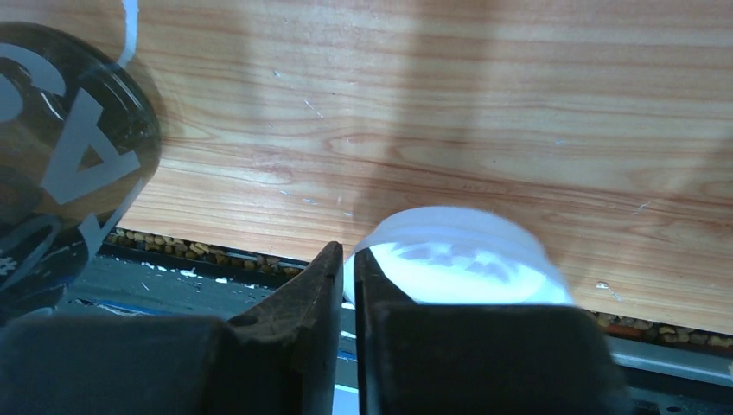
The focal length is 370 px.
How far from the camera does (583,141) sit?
0.112 metres

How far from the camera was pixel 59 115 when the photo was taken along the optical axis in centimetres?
10.2

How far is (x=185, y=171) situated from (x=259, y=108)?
5.6 cm

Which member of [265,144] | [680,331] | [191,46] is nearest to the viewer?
[191,46]

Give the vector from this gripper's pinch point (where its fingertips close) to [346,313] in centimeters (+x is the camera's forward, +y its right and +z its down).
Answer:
(6.8, -0.4, 4.5)

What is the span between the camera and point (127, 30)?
0.398 feet

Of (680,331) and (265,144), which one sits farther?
(680,331)

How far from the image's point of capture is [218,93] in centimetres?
13.1

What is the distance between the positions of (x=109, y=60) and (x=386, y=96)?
97 millimetres

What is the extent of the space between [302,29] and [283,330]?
0.086m

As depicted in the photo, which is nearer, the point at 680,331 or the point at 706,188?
the point at 706,188

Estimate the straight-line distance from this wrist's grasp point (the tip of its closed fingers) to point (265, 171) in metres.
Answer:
0.047

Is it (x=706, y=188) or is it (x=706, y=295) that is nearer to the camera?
(x=706, y=188)

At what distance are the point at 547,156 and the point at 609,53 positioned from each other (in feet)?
0.111

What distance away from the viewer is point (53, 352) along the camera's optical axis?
0.105 ft

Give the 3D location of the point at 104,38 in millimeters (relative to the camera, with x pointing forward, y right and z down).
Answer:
(126, -88, -57)

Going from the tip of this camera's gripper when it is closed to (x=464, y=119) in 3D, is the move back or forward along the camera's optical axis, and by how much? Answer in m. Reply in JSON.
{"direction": "back", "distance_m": 0.033}

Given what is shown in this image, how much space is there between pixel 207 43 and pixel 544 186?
0.399 ft

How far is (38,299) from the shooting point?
0.096 metres

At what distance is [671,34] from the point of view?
8.9 cm

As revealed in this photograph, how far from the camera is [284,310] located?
3.16 inches

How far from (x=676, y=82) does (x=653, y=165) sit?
0.089ft

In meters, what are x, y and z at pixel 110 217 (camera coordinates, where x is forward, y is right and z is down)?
(0.118, -0.081, 0.004)

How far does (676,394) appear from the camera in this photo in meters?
0.188

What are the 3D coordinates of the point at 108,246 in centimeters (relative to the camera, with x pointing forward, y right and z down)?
(24.4, -16.9, 2.7)

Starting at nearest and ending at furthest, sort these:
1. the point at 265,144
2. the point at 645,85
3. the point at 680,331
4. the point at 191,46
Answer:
the point at 645,85 → the point at 191,46 → the point at 265,144 → the point at 680,331

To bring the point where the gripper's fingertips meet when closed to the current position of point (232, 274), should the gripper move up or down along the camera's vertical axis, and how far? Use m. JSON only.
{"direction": "down", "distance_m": 0.024}
